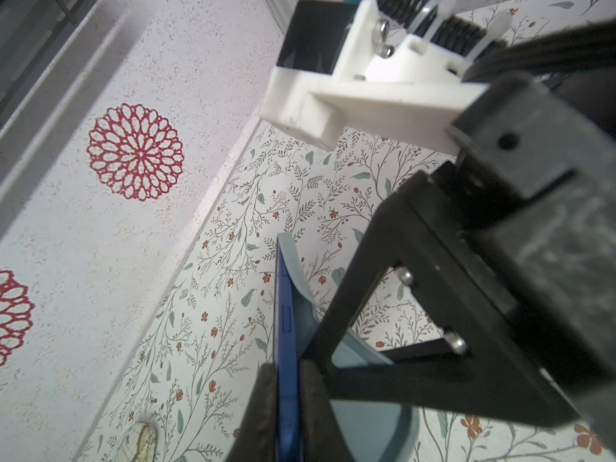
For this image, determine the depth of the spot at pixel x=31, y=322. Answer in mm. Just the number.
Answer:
408
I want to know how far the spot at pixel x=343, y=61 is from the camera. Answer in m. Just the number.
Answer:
0.092
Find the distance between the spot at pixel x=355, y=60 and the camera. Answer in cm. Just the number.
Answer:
9.5
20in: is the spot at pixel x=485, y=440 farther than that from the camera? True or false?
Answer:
False
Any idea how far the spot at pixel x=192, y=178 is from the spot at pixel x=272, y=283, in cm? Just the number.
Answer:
32.7
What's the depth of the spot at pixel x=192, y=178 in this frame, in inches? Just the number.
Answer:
22.6
